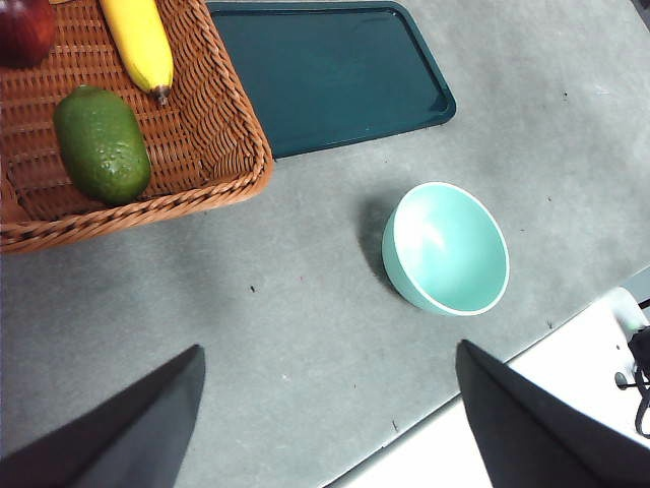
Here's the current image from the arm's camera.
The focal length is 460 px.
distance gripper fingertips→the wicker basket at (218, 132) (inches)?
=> Something like 10.8 in.
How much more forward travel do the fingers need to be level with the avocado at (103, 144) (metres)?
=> Still 0.187 m.
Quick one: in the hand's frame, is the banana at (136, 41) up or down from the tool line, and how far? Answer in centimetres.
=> The TCP, moving up or down in the tool frame to center on the banana at (136, 41), needs to go 9.2 cm up.
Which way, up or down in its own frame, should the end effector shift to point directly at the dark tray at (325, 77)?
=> In the end effector's frame, pointing straight at the dark tray at (325, 77) requires the gripper to move up.
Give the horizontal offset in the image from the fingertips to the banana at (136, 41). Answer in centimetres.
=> Close to 14.6 cm left.
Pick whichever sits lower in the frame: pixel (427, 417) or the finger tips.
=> Pixel (427, 417) is lower in the frame.
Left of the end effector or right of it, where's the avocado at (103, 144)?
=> Left, no doubt.
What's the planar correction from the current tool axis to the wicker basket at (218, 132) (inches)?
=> To center the wicker basket at (218, 132) on the tool axis, the gripper moves 3.5 in left and 1.1 in up.
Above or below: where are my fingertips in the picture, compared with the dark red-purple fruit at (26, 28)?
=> In the picture, the fingertips are below the dark red-purple fruit at (26, 28).
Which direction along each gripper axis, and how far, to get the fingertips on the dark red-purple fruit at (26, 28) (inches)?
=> It's 7.9 in left, 3.9 in up and 8.9 in forward in the gripper's frame.
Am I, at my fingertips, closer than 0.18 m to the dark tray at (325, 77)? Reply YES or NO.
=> NO
